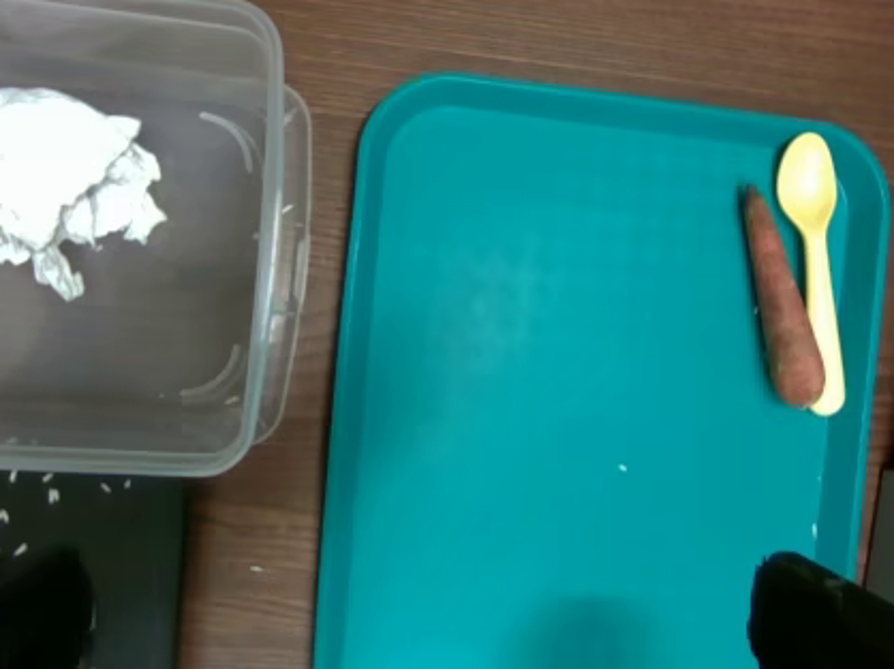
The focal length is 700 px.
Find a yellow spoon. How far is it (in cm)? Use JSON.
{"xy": [809, 195], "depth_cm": 38.9}
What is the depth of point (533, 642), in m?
0.39
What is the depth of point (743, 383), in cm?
39.8
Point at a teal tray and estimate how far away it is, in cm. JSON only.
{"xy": [576, 473], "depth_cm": 38.7}
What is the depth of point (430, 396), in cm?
37.7
